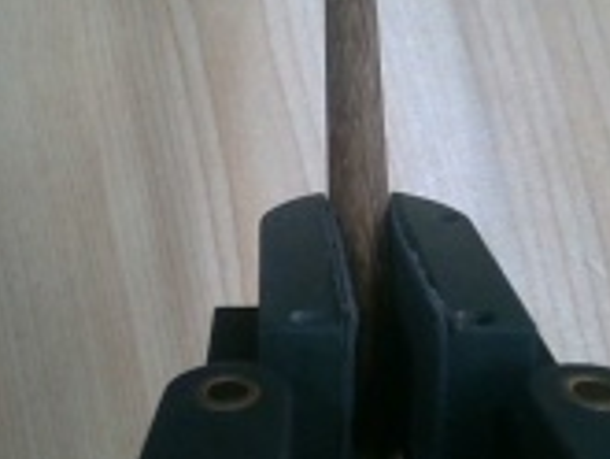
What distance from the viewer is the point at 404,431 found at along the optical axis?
3.49 inches

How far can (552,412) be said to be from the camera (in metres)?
0.070

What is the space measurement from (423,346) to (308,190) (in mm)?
113

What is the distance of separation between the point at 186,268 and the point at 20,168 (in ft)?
0.150

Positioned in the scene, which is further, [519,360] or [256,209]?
[256,209]

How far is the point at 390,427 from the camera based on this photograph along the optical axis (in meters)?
0.092

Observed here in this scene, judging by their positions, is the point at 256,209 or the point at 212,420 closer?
the point at 212,420

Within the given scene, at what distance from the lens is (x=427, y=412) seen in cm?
8.1

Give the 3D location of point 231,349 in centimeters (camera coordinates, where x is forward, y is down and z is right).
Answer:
(8.6, 1.3, -0.8)

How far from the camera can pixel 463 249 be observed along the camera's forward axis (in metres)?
0.093

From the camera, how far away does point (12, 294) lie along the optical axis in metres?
0.182

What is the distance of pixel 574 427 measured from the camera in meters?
0.068

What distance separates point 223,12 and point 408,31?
47mm

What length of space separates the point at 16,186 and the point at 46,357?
0.040 metres

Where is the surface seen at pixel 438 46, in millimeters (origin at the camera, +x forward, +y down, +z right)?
(204, -46, 34)

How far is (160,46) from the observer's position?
195 mm

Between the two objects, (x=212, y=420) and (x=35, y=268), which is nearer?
(x=212, y=420)

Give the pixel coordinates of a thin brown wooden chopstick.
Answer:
[356,53]
